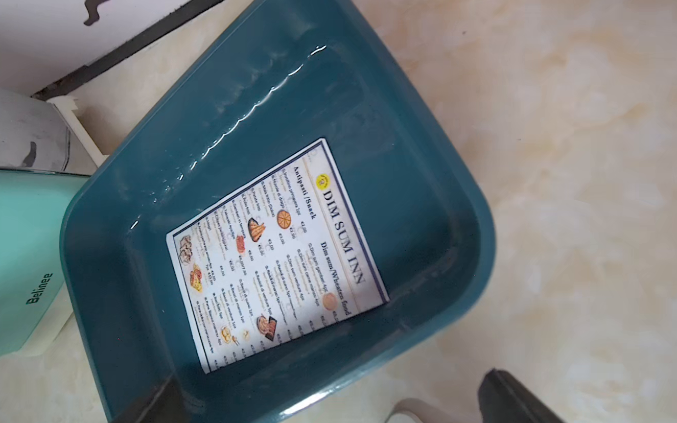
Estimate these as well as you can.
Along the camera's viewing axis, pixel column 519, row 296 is 24.5 centimetres out.
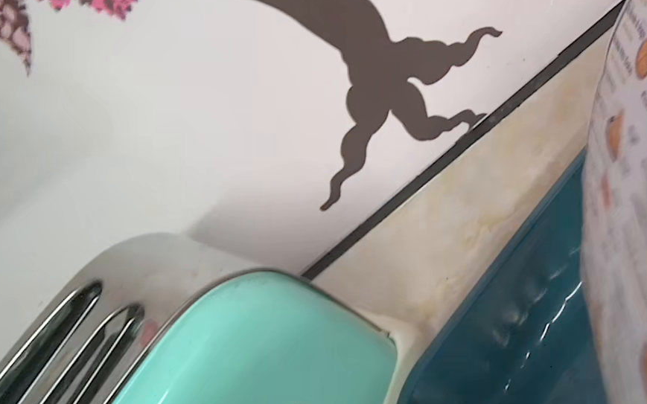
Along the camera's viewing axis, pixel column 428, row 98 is 49.3 centimetres out.
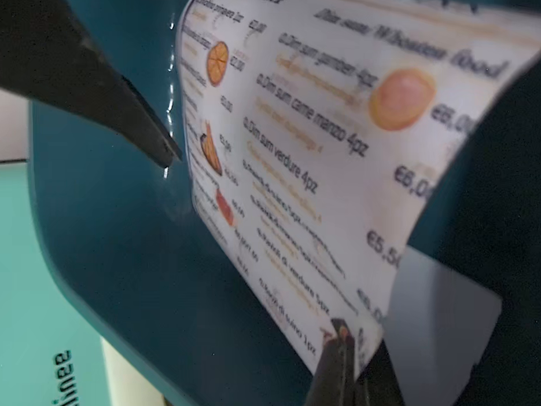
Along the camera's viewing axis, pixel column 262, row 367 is 14.8 centimetres out.
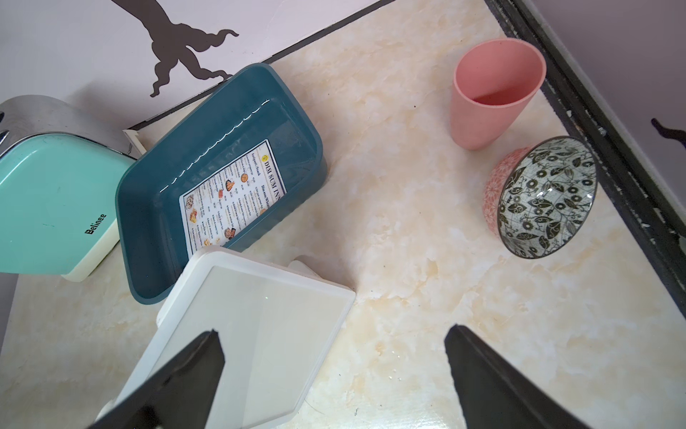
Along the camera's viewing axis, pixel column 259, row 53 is 51.4 centimetres out.
